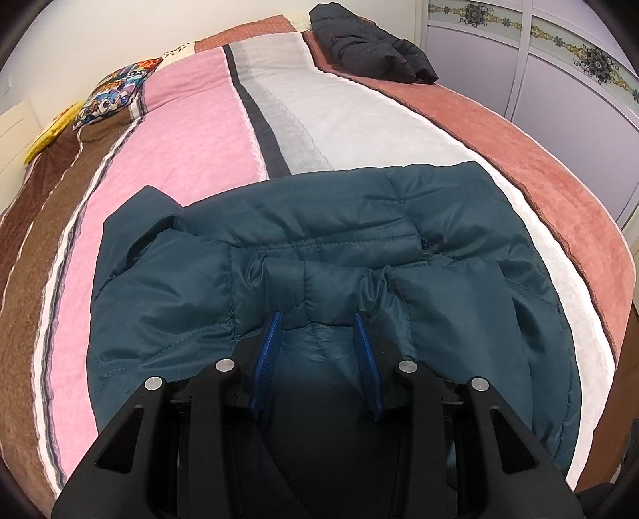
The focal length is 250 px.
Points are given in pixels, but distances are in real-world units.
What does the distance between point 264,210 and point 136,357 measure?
125 millimetres

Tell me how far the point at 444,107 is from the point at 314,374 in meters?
0.639

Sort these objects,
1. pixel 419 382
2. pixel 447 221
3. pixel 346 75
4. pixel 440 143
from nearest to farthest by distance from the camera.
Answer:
pixel 419 382 → pixel 447 221 → pixel 440 143 → pixel 346 75

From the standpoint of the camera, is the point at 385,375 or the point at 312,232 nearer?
the point at 385,375

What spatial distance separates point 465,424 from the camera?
2.06 inches

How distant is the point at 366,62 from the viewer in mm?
577

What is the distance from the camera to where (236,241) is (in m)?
0.153

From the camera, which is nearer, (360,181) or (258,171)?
(360,181)

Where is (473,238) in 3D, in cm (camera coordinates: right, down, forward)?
(10.2, -1.4, 13.9)

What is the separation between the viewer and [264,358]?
82mm

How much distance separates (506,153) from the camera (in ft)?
1.119

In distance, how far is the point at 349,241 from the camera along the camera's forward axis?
15.0 centimetres

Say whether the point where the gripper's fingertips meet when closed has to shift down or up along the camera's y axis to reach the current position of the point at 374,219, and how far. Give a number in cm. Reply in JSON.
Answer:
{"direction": "up", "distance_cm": 6.1}

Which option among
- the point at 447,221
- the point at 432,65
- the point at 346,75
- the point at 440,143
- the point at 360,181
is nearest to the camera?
the point at 447,221

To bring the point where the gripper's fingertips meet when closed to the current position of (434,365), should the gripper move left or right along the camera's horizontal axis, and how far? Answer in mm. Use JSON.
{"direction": "right", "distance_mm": 58}

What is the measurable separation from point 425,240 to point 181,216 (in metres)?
0.171

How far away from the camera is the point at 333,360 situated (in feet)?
0.380

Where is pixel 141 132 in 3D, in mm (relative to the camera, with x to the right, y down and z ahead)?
(-475, -345, 474)

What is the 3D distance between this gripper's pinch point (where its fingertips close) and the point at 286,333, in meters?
0.017

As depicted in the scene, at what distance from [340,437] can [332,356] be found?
1.64 inches

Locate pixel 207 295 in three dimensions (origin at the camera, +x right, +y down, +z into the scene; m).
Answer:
(-0.061, 0.020, 0.128)

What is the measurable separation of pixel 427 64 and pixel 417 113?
0.422m

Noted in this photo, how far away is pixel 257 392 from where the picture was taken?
2.70 inches

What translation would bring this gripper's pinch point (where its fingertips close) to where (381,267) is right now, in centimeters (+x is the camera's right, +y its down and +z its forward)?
(3.8, -3.1, 1.5)

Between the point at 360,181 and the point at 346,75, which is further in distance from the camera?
the point at 346,75

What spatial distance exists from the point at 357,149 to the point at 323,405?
31.5 centimetres

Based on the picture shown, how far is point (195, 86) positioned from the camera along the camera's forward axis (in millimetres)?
664
